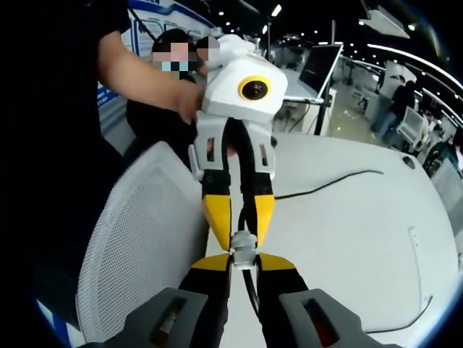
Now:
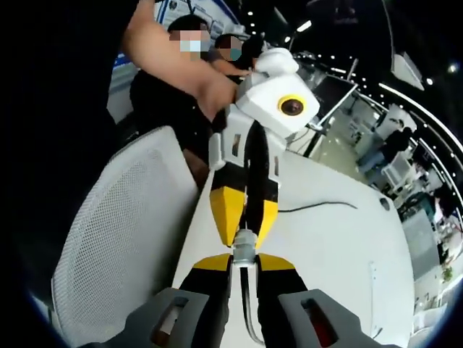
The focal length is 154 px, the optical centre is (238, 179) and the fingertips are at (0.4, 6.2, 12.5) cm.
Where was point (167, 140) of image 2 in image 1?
[165, 154]
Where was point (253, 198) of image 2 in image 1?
[247, 195]
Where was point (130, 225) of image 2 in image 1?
[146, 243]
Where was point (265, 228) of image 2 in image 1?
[262, 226]
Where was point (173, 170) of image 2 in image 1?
[177, 181]
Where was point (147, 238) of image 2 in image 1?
[166, 252]
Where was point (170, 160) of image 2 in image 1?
[172, 173]
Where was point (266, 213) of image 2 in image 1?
[260, 209]
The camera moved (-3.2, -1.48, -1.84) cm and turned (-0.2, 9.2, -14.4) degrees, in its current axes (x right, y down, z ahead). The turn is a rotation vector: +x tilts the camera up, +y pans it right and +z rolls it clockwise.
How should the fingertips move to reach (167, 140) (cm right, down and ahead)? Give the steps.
In image 1: (165, 154)
Lens distortion: small
Corrected for the turn = (165, 154) rotated by (0.2, -9.2, 14.4) degrees = (142, 129)
Parallax in x = 142 - 167 = -25 px
Pixels from centre = 142 - 238 = -96 px
Depth = (focal length × move right - pixels from centre × move ahead) / parallax = (154 × (-3.2) - (-96) × (-1.84)) / (-25) = (-492.8 - 176.64) / (-25) = -669.44 / (-25) = 26.8 cm
Right of the camera ≈ -13.7 cm
Down from the camera ≈ -7.7 cm
Offset = (right, down, depth) - fingertips = (-13.7, -7.7, 26.8) - (0.4, 6.2, 12.5) = (-14.1, -13.9, 14.3) cm
Would closing now pinch that exact spot? no
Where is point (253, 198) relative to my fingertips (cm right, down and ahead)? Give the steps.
In image 1: (247, 195)
Lens distortion: small
Corrected for the turn = (247, 195) rotated by (0.2, -9.2, 14.4) degrees = (218, 193)
Parallax in x = 218 - 253 = -35 px
Pixels from centre = 218 - 238 = -20 px
Depth = (focal length × move right - pixels from centre × move ahead) / parallax = (154 × (-3.2) - (-20) × (-1.84)) / (-35) = (-492.8 - 36.8) / (-35) = -529.6 / (-35) = 15.1 cm
Right of the camera = (x - centre x) × depth / focal length = (253 - 238) × 15.1 / 154 = 1.5 cm
Down from the camera = (y - centre y) × depth / focal length = (198 - 179) × 15.1 / 154 = 1.9 cm
Offset = (right, down, depth) - fingertips = (1.5, 1.9, 15.1) - (0.4, 6.2, 12.5) = (1.1, -4.3, 2.6) cm
Would closing now pinch that exact spot? no
